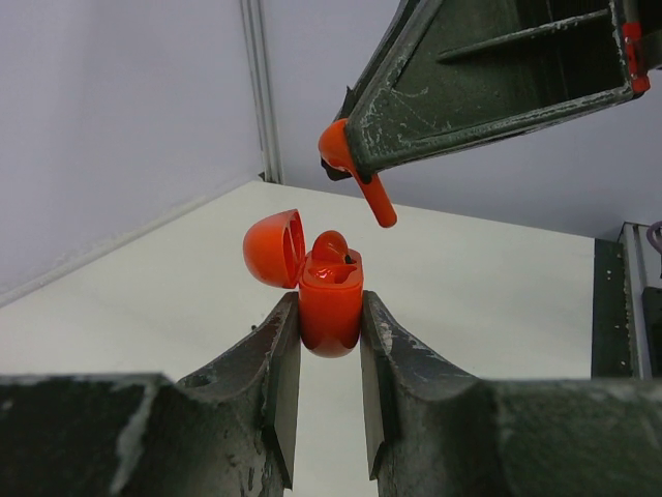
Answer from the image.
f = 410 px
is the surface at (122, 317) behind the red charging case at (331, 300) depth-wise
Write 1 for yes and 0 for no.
1
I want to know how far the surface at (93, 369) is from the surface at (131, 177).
36.3 cm
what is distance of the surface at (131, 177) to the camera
68.5 cm
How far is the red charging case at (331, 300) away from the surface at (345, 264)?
1.4 cm
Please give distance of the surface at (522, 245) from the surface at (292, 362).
60.5 cm
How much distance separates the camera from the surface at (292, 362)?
10.7 cm
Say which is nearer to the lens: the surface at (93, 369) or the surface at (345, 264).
the surface at (345, 264)
